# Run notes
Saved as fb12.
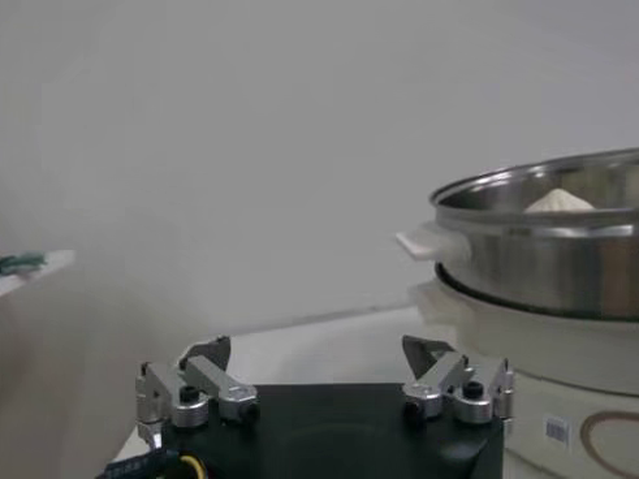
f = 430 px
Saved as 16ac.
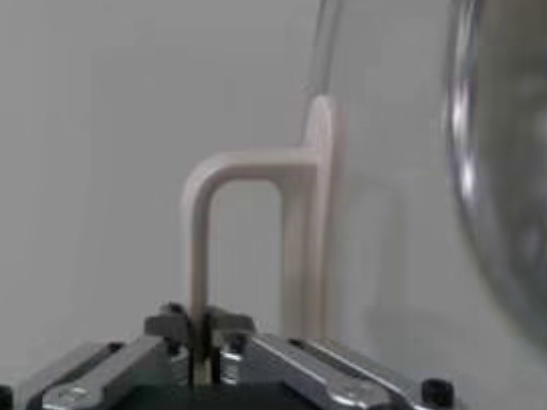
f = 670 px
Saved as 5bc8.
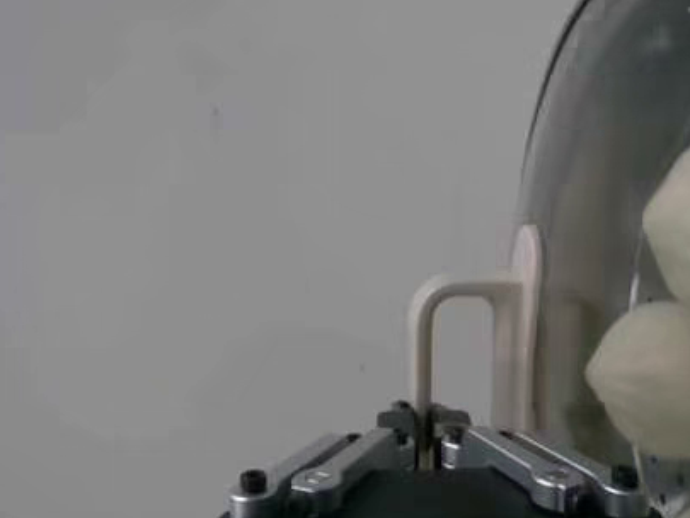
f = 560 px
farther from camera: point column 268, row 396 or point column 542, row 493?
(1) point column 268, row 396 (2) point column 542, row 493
1
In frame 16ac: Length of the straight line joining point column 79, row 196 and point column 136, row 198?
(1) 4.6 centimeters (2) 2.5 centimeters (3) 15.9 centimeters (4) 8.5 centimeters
1
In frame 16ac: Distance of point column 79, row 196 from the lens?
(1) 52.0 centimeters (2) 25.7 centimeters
1
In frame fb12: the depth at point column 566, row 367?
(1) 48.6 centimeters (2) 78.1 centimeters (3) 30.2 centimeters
3
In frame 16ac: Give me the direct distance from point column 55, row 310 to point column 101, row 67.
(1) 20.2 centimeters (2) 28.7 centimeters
1
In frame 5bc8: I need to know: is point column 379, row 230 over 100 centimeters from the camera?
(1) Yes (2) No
2
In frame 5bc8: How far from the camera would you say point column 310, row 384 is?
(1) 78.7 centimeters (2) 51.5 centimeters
2
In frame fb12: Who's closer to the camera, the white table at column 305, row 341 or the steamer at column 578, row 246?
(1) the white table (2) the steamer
2
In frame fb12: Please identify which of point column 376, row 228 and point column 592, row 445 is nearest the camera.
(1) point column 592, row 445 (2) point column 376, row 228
1
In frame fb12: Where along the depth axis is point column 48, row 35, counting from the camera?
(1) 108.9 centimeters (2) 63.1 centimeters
2
